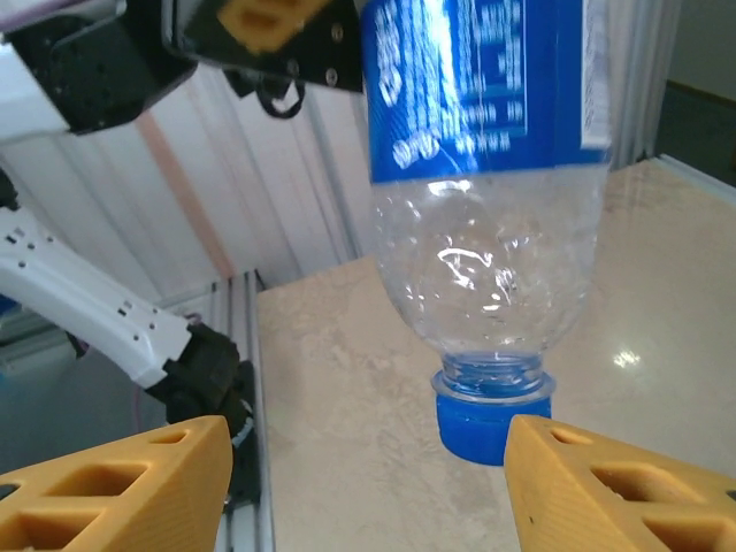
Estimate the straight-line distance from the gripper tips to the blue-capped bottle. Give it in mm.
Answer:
75
